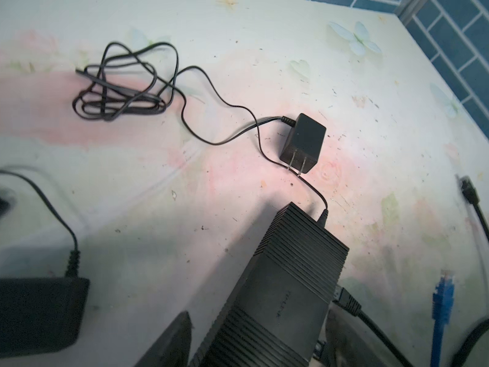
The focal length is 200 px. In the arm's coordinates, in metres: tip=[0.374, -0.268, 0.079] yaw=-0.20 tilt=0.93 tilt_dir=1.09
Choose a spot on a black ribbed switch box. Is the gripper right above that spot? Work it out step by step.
Black ribbed switch box: at (267, 324)
Where the gripper would land: (229, 313)
Offset right in the picture ≈ 0.026 m
Offset up in the picture ≈ -0.007 m
Picture right, in the arm's axes = (cos(yaw), sin(yaw)) = (cos(-0.20), sin(-0.20)) = (0.980, -0.199)
Picture up, in the arm's axes = (-sin(yaw), cos(yaw)) = (0.199, 0.980)
Move = offset right · picture right + offset up · picture up = 0.026 · (0.980, -0.199) + (-0.007) · (0.199, 0.980) = (0.024, -0.012) m
Target = tip + move = (0.374, -0.268) + (0.024, -0.012) = (0.398, -0.280) m
Distance to move = √(0.024² + (-0.012)²) = 0.027 m
Lined up (within 0.02 m)? 0.027 ≥ 0.02, so no
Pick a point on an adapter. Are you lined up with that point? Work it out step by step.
Adapter: at (300, 154)
Where the gripper would land: (229, 313)
Offset right in the picture ≈ 0.068 m
Offset up in the picture ≈ 0.133 m
Picture right, in the arm's axes = (cos(yaw), sin(yaw)) = (cos(-0.20), sin(-0.20)) = (0.980, -0.199)
Picture up, in the arm's axes = (-sin(yaw), cos(yaw)) = (0.199, 0.980)
Move = offset right · picture right + offset up · picture up = 0.068 · (0.980, -0.199) + 0.133 · (0.199, 0.980) = (0.093, 0.117) m
Target = tip + move = (0.374, -0.268) + (0.093, 0.117) = (0.467, -0.151) m
Distance to move = √(0.093² + 0.117²) = 0.149 m
Lined up (within 0.02 m)? 0.149 ≥ 0.02, so no
